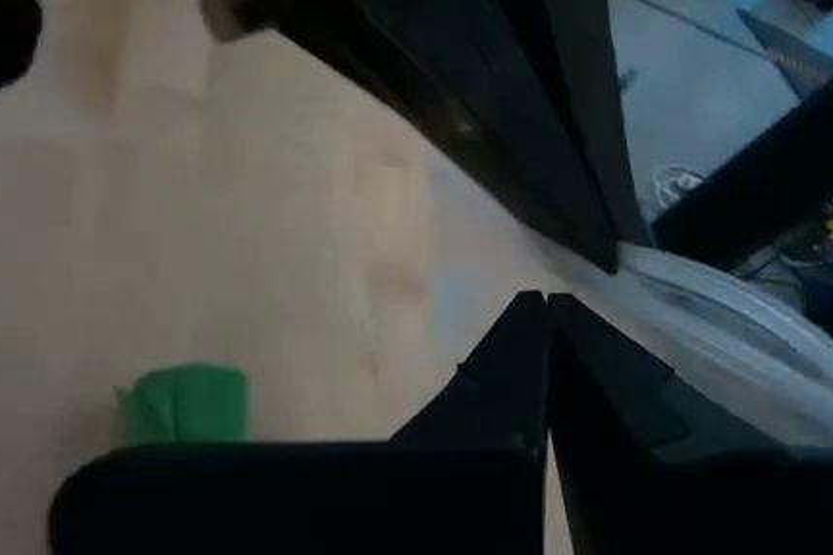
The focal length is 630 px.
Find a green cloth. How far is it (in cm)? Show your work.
Location: (186, 401)
Endpoints: (122, 406), (248, 402)
Apparent size = sqrt((248 - 122)^2 + (406 - 402)^2) = 126 px
Real size ≈ 4.2 cm
Depth = focal length * real size / apparent size = 630 * 4.2 / 126 = 21.0 cm
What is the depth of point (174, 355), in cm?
26.1
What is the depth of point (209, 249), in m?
0.298
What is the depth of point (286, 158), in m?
0.355
